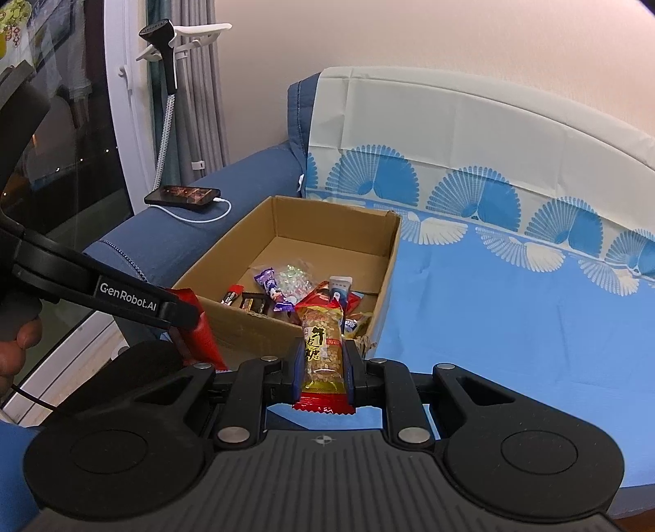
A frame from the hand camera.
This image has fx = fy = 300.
Tell which is farther away: the yellow-and-red peanut bar at (324, 348) or the surface at (364, 163).
the surface at (364, 163)
The surface at (262, 370) and the surface at (373, 239): which is further from the camera?
the surface at (373, 239)
Measure the straight-line distance from the yellow-and-red peanut bar at (324, 348) to the surface at (465, 27).
95.9 cm
How far is the surface at (235, 51) from where the picture was taken?
89.6 cm
Compute the norm of the vector from the surface at (373, 239) to the surface at (262, 370).
53.1 cm
The surface at (465, 27) is how far from the camera?
59.4 cm
